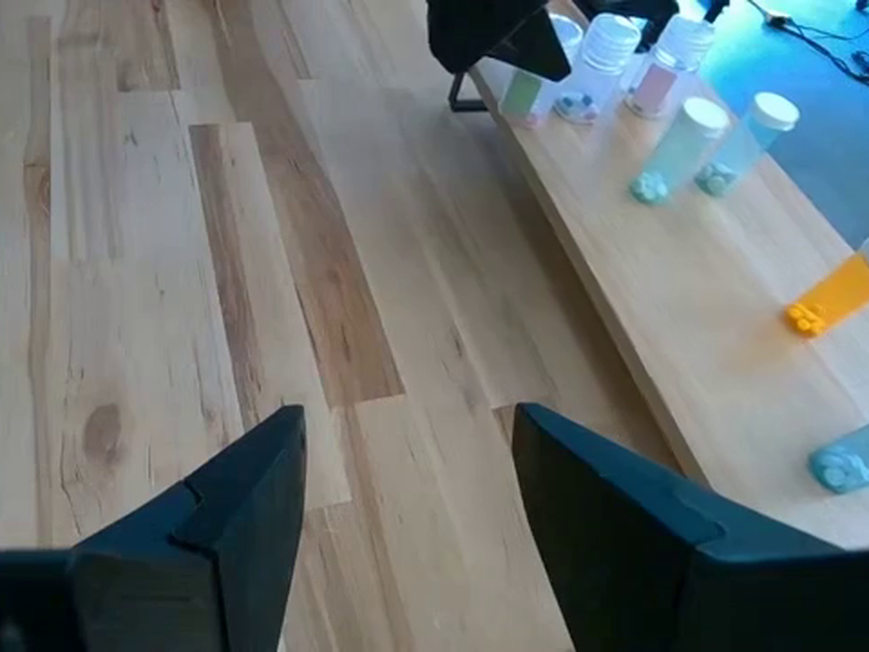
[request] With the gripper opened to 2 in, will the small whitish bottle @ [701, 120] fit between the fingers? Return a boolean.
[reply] True
